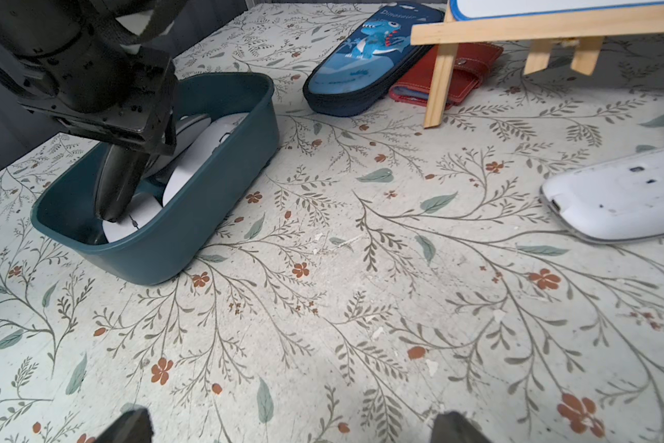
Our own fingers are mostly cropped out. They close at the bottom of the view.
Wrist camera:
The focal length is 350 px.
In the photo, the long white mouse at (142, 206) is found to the left of the gripper.
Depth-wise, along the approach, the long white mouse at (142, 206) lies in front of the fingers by 10.0 inches.
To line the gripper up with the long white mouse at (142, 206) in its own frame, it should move 6.0 inches left and 1.7 inches down.
